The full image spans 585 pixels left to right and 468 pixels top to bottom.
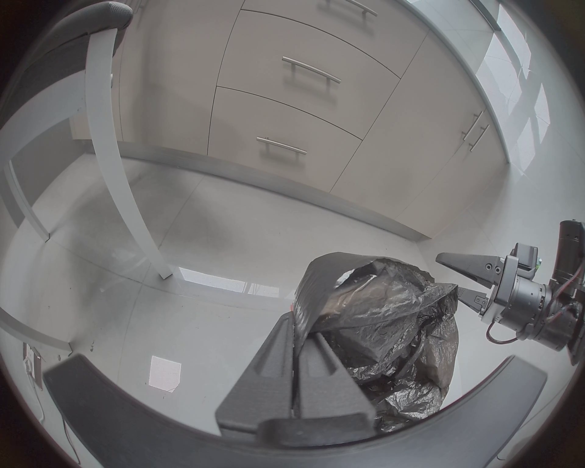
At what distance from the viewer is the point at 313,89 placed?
1.044 ft

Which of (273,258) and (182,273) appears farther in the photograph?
(273,258)

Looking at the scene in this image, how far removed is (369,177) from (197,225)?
590 millimetres

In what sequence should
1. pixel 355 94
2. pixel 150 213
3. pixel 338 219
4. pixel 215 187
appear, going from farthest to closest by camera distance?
pixel 338 219 > pixel 215 187 > pixel 150 213 > pixel 355 94

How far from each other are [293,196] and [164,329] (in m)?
0.62

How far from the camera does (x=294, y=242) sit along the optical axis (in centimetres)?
51.6

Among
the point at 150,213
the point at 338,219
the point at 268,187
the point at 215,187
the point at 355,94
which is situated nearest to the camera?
the point at 355,94

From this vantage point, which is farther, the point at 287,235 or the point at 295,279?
the point at 287,235

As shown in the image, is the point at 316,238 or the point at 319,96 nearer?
the point at 319,96

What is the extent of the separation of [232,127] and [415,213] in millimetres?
838

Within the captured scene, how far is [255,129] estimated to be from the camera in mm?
404

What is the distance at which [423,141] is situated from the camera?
1.271 ft

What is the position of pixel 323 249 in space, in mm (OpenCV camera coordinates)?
(110, 53, 542)

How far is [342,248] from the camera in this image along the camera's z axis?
0.58m

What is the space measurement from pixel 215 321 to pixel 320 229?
1.518 feet

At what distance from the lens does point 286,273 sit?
43.3 centimetres

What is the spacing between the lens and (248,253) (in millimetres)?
428

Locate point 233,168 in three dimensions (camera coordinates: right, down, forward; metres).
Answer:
(-0.222, -0.252, 0.560)

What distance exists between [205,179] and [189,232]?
0.852ft

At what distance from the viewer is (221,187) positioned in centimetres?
55.0

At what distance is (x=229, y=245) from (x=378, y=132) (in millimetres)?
555

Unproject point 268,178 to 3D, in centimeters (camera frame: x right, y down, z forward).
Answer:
(-9.0, -21.9, 59.8)

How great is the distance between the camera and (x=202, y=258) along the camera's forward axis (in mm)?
367
